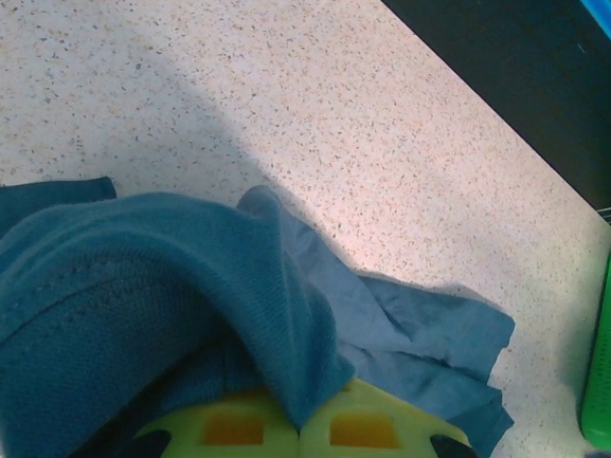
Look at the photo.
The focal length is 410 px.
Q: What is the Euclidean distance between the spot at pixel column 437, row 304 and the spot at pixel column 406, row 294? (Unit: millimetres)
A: Estimated: 37 mm.
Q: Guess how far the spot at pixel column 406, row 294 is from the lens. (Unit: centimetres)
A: Around 39.7 cm.
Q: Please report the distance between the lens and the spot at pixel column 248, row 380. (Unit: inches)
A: Somewhere near 2.9 in.
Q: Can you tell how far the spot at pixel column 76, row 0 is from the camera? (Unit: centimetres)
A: It's about 29.2 cm away.
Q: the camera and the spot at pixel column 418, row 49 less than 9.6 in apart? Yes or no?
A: no
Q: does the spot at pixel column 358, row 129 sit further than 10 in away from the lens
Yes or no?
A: yes
